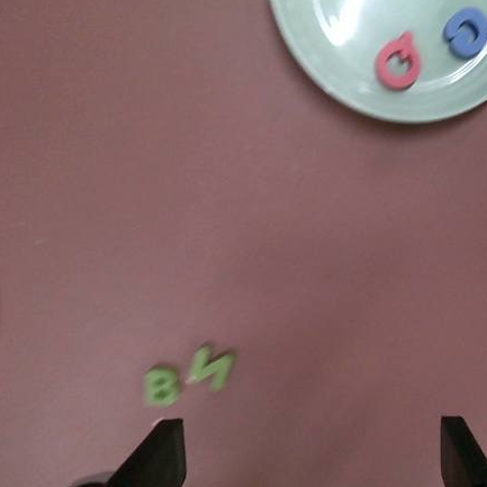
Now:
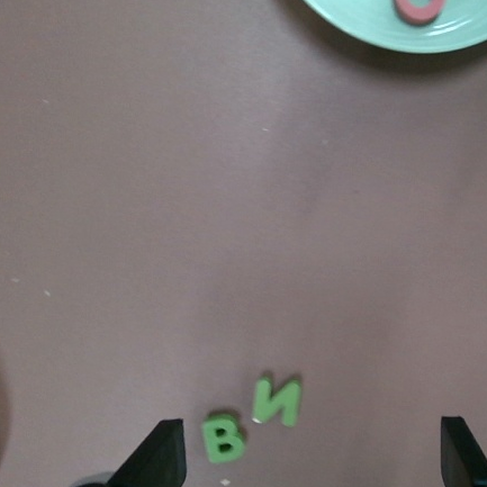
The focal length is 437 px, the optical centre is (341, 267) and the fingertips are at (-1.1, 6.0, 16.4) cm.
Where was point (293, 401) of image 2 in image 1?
[225, 370]
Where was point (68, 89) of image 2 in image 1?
[87, 80]
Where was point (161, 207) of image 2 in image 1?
[149, 191]
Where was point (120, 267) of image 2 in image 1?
[106, 231]
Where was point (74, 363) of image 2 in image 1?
[54, 300]
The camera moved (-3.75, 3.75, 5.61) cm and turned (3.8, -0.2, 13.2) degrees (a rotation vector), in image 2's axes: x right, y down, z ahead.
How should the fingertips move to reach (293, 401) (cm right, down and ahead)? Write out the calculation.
In image 1: (225, 370)
Lens distortion: small
Corrected for the turn = (225, 370) rotated by (-3.8, 0.2, -13.2) degrees = (255, 425)
Disparity in x = 255 - 293 = -38 px
Pixels from centre = 255 - 341 = -86 px
Depth = (focal length * move right - pixels from centre * move ahead) / disparity = (437 * (-3.75) - (-86) * 5.61) / (-38) = (-1638.75 - (-482.46)) / (-38) = -1156.29 / (-38) = 30.4 cm
Right of the camera = (x - centre x) * depth / focal length = (293 - 341) * 30.4 / 437 = -3.3 cm
Down from the camera = (y - centre y) * depth / focal length = (401 - 267) * 30.4 / 437 = 9.3 cm
From the fingertips = (right, down, depth) - fingertips = (-3.3, 9.3, 30.4) - (-1.1, 6.0, 16.4) = (-2.2, 3.3, 14.0) cm
Between the fingers? no
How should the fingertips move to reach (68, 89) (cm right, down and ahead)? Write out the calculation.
In image 1: (87, 80)
Lens distortion: small
Corrected for the turn = (87, 80) rotated by (-3.8, 0.2, -13.2) degrees = (62, 174)
Disparity in y = 174 - 89 = 85 px
Pixels from centre = 174 - 267 = -93 px
Depth = (focal length * move down - pixels from centre * move ahead) / disparity = (437 * 3.75 - (-93) * 5.61) / 85 = (1638.75 - (-521.73)) / 85 = 2160.48 / 85 = 25.4 cm
Right of the camera: about -16.1 cm
Down from the camera: about -10.5 cm
From the fingertips = (right, down, depth) - fingertips = (-16.1, -10.5, 25.4) - (-1.1, 6.0, 16.4) = (-15.0, -16.5, 9.0) cm
Between the fingers? no
